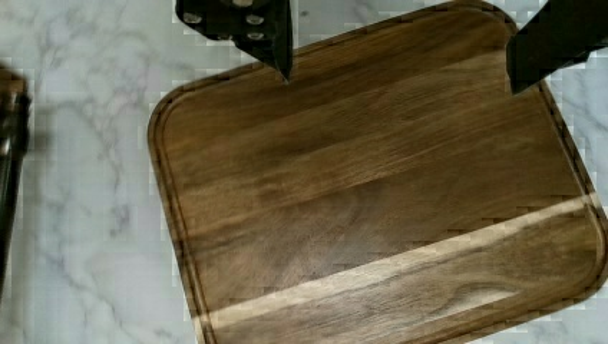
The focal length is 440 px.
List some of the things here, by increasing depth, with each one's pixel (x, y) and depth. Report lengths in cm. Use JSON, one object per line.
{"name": "dark knife", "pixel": [15, 103], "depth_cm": 37.6}
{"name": "wooden cutting board", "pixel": [397, 189], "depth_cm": 42.6}

